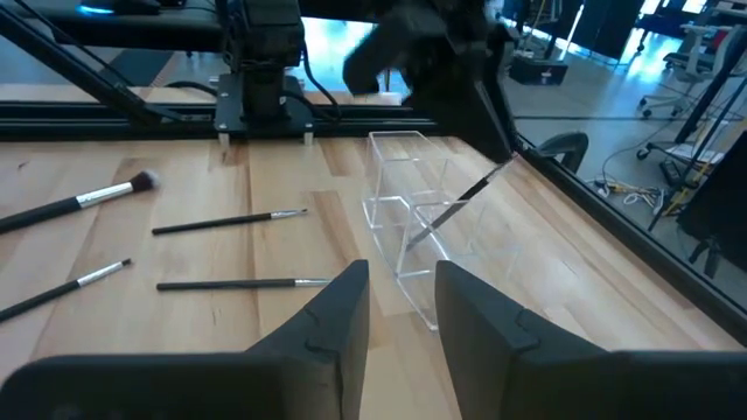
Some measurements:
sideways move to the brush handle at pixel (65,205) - 28.3 cm to the left
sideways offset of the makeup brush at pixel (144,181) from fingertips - 23.6 cm to the left
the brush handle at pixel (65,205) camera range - 33.4 cm
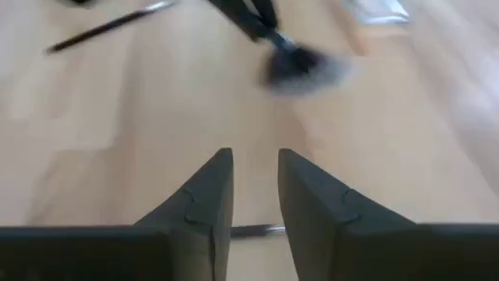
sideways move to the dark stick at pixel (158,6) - 8.7 cm to the left
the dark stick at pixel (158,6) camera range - 34.2 cm
